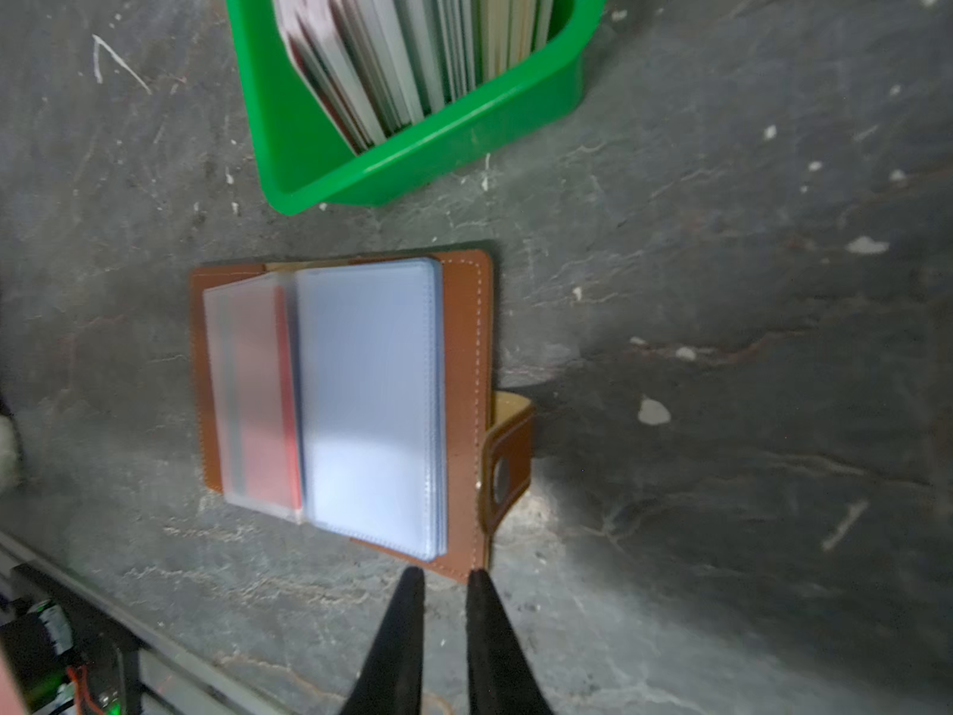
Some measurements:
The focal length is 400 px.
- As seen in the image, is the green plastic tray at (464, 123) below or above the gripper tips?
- Above.
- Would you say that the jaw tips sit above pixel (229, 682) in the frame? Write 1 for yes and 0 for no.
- 1.
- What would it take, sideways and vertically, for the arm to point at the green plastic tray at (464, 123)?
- Right 0.6 cm / up 9.1 cm.
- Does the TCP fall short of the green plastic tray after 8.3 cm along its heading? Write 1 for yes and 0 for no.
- 0
